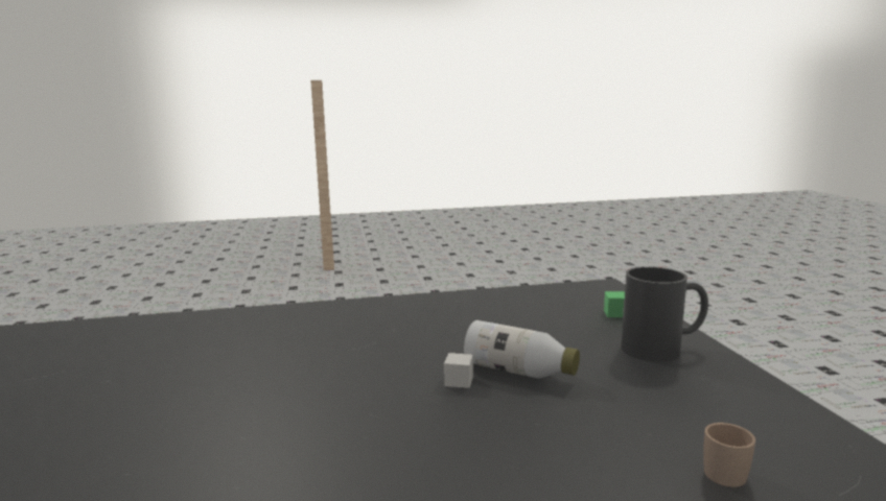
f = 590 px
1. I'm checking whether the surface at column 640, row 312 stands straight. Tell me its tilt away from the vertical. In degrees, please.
0 degrees.
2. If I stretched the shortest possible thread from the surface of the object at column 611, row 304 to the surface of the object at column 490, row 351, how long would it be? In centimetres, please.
20 cm.
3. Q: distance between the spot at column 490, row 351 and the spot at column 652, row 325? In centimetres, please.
20 cm.
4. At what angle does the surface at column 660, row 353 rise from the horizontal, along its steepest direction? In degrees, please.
90 degrees.
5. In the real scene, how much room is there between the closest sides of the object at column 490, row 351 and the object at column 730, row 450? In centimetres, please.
17 cm.
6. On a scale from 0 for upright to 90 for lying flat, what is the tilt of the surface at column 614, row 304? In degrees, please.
1 degree.
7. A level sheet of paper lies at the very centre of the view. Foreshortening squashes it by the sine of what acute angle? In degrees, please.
14 degrees.
